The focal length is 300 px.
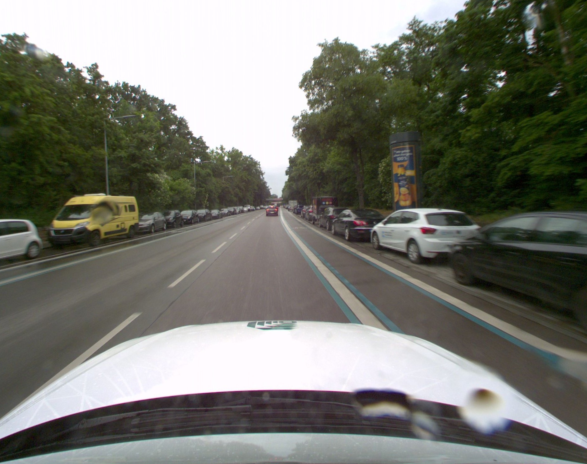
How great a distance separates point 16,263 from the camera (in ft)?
30.9

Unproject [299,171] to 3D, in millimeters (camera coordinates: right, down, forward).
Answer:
(686, -9314, 46567)

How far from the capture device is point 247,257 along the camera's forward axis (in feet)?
29.6

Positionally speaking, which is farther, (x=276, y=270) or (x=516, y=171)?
(x=516, y=171)

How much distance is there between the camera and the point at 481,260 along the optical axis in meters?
5.63

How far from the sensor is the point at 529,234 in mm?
5692

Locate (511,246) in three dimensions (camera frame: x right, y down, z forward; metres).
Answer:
(3.29, 0.20, 4.97)

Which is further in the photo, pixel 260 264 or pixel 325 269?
pixel 260 264

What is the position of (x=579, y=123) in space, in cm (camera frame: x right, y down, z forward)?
(1086, -417, 1231)

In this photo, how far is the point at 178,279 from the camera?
6332mm

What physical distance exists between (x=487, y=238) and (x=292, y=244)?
23.8 feet

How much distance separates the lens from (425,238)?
26.2ft

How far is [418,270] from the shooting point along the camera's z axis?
755 cm

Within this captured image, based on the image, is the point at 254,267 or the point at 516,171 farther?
the point at 516,171

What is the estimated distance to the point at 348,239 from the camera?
13.6m

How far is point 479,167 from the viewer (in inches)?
655

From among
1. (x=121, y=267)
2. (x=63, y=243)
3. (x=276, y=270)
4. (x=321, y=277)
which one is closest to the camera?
(x=321, y=277)

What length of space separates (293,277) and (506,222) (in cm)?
390

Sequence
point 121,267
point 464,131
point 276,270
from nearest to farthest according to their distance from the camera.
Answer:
point 276,270
point 121,267
point 464,131

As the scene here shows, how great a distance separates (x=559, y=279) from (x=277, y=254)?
6815mm

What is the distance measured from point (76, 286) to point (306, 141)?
64.7 ft

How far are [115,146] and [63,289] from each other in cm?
2356

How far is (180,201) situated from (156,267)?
29799 mm
